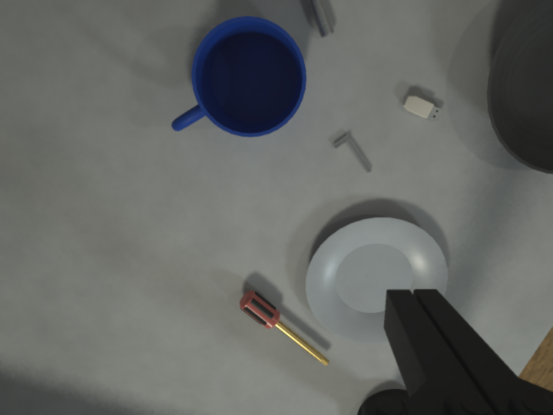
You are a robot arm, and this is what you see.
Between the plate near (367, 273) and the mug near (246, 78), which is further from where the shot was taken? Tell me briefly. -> I think the plate.
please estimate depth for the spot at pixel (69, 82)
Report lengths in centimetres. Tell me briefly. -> I'd estimate 37.8 cm.
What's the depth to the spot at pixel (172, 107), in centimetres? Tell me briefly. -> 38.5 cm from the camera.
